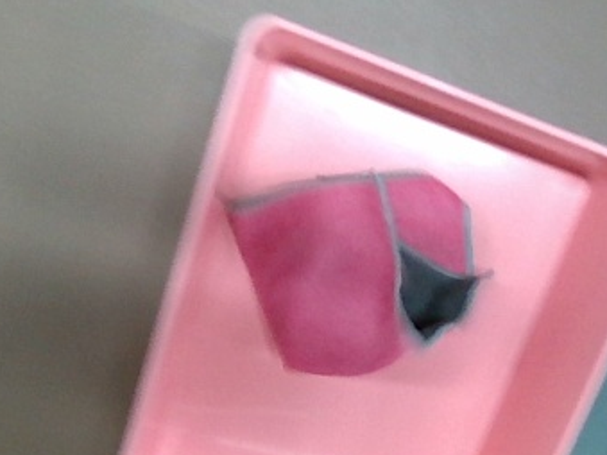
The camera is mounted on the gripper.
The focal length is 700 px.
Looking through the camera, the raspberry-red cloth at (337, 282) is about seventeen inches away.
The real-world distance between the light pink bin at (572, 398) and the raspberry-red cloth at (337, 282) is approximately six inches.
The spot at pixel (339, 124) lies at roughly seventeen inches from the camera.
By my estimate, the light pink bin at (572, 398) is fifteen inches from the camera.
The camera sees the spot at pixel (2, 133) at a depth of eighteen inches.
In camera coordinates, the spot at pixel (267, 119) has a depth of seventeen inches.
The range from the camera to the spot at pixel (452, 411) is nineteen inches.
